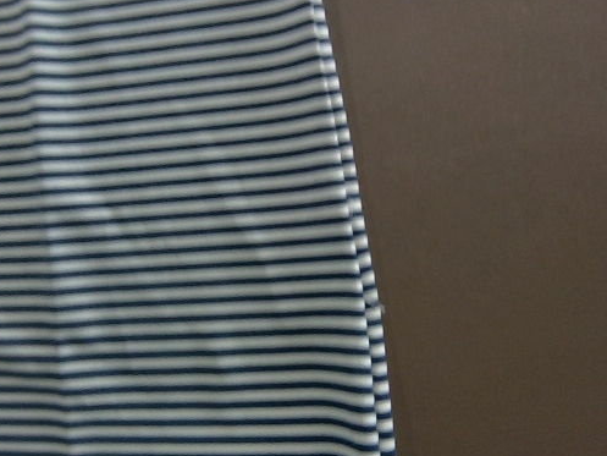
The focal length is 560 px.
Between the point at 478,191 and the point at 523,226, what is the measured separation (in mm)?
19

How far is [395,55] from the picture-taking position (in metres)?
0.193

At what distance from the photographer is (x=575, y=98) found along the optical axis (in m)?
0.187

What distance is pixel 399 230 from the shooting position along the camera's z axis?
0.194 m

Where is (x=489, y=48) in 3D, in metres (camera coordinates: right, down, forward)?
(0.063, -0.061, 0.190)

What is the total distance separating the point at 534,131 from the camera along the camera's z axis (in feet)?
0.619

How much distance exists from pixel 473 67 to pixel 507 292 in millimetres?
77

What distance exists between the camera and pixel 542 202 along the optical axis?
0.619 ft

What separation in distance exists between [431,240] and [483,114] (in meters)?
0.046

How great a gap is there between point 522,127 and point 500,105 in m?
0.010

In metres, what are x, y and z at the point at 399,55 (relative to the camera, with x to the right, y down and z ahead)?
(0.033, -0.059, 0.193)

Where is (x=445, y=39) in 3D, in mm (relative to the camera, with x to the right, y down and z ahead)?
(48, -64, 191)

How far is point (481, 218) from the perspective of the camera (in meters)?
0.191

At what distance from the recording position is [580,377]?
0.618ft

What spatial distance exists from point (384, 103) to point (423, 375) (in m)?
0.094

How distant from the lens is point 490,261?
0.627ft

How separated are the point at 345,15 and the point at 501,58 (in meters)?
0.055

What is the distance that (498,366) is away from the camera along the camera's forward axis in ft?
0.628
